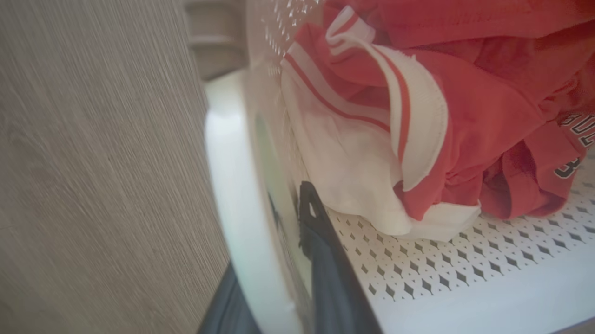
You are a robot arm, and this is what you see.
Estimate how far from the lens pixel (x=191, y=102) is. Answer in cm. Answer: 20.6
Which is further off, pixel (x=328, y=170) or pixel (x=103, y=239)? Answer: pixel (x=103, y=239)
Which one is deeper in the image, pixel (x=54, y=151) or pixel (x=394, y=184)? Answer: pixel (x=54, y=151)
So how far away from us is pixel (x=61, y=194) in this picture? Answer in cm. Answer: 22.5
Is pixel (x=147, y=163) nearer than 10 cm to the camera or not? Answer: Nope.
